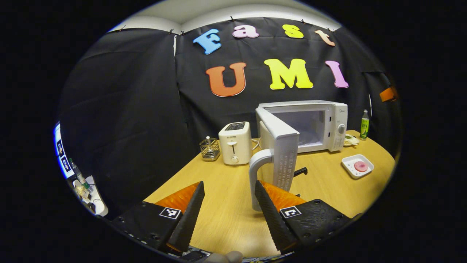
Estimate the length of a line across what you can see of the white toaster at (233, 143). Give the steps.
True size ≈ 13.1 cm
Opposite edges: (220, 145), (251, 142)
Size in the image = sqrt((251 - 220)^2 + (145 - 142)^2) = 31 px
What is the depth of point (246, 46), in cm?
70.7
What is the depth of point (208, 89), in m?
0.835
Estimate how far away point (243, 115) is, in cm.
85.6
